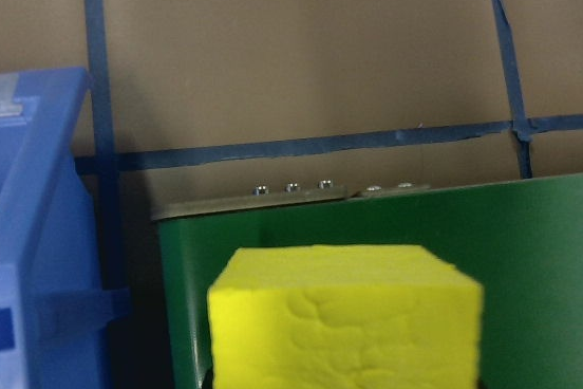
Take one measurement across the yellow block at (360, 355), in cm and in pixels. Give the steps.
Physical span ≈ 6.4 cm
Edge pixels: (213, 355), (477, 355)
Apparent span = 477 − 213 = 264 px
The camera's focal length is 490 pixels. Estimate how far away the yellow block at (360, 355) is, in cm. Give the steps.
Distance = focal length × physical span / apparent span = 490 × 6.4 / 264 = 11.9 cm
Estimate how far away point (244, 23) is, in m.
0.283
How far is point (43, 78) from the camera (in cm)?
20.8
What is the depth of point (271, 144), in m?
0.277
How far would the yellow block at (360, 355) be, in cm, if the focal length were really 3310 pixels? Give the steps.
Distance = focal length × physical span / apparent span = 3310 × 6.4 / 264 = 80.2 cm
